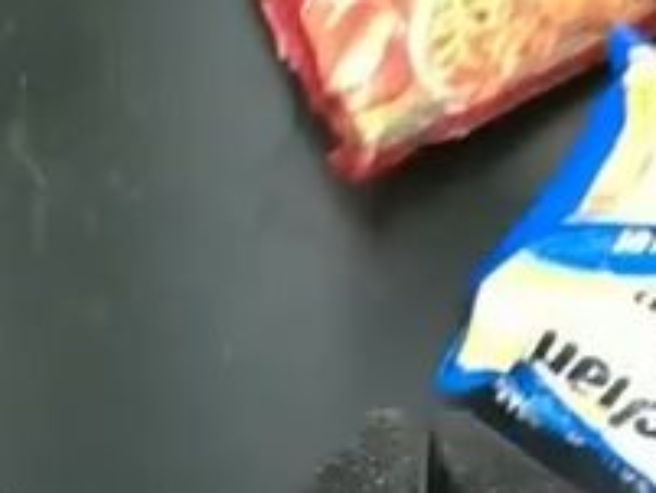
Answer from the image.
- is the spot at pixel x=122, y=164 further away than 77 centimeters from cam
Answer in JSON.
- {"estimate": false}
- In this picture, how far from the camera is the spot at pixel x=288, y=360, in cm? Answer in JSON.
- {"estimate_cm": 29.5}
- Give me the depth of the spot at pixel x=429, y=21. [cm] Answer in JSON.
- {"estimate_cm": 29.3}
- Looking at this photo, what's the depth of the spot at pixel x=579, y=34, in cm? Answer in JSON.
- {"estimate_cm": 30.3}
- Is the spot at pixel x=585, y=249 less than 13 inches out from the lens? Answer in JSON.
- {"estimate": true}
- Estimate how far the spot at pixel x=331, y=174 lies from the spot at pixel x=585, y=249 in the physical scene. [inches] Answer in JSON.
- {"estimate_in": 3.5}
